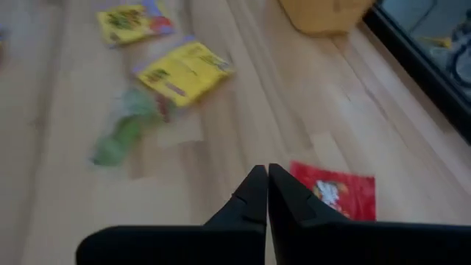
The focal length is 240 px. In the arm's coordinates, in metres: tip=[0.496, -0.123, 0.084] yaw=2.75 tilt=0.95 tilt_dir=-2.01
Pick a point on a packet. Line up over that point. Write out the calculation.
Packet: at (335, 193)
Going straight down, the gripper lands at: (245, 222)
Error right in the picture ≈ 0.075 m
Error up in the picture ≈ 0.023 m
Picture right, in the arm's axes = (cos(yaw), sin(yaw)) = (cos(2.75), sin(2.75)) = (-0.924, 0.382)
Picture up, in the arm's axes = (-sin(yaw), cos(yaw)) = (-0.382, -0.924)
Move = error right × picture right + error up × picture up = 0.075 × (-0.924, 0.382) + 0.023 × (-0.382, -0.924) = (-0.078, 0.007) m
Goal = tip + move = (0.496, -0.123) + (-0.078, 0.007) = (0.418, -0.116) m
Distance to move = √((-0.078)² + 0.007²) = 0.078 m
Lined up to begin with (within 0.02 m)? 0.078 ≥ 0.02, so no
